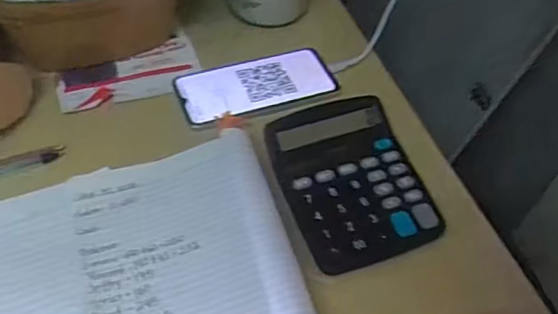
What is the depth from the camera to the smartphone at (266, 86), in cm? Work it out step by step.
Opposite edges: (180, 103), (327, 67)
Real size across the line of sight ≈ 15.2 cm
Size in pixels = √((327 - 180)² + (103 - 67)²) = 151 px
Focal length ≈ 560 px
Depth = focal length · real size / size in pixels = 560 · 15.2 / 151 = 56.4 cm
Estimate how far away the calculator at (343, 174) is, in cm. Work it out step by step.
Opposite edges: (315, 105), (387, 259)
Real size across the line of sight ≈ 14.2 cm
Size in pixels = √((387 - 315)² + (259 - 105)²) = 170 px
Depth = focal length · real size / size in pixels = 560 · 14.2 / 170 = 46.8 cm
